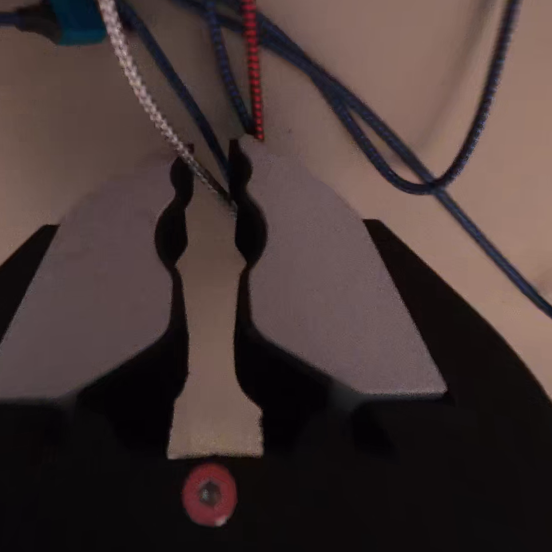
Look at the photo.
- Find the distance between the point at (350, 260) and the camera.
A: 0.9 inches
B: 0.5 inches
C: 3.6 inches
D: 1.8 inches
- C
- i need the depth for the point at (350, 392)
A: 1.8 inches
B: 0.7 inches
C: 1.1 inches
D: 2.8 inches
- D
- Based on this photo, what's the distance between the point at (350, 392) and the point at (97, 137)?
A: 1.7 inches
B: 2.4 inches
C: 3.4 inches
D: 4.9 inches
- D
- how far is the point at (247, 432) from the point at (416, 276) in real life
A: 11.1 inches
B: 6.0 inches
- B
- whats closer to the camera the point at (135, 86) or the point at (97, 137)
A: the point at (135, 86)
B: the point at (97, 137)
- A
- Ranking the point at (247, 432) and the point at (386, 45) by distance from the camera, which comes out farther?
A: the point at (247, 432)
B: the point at (386, 45)
- A
- How far from the camera would you say the point at (416, 276) is?
A: 7.7 inches
B: 3.5 inches
- B
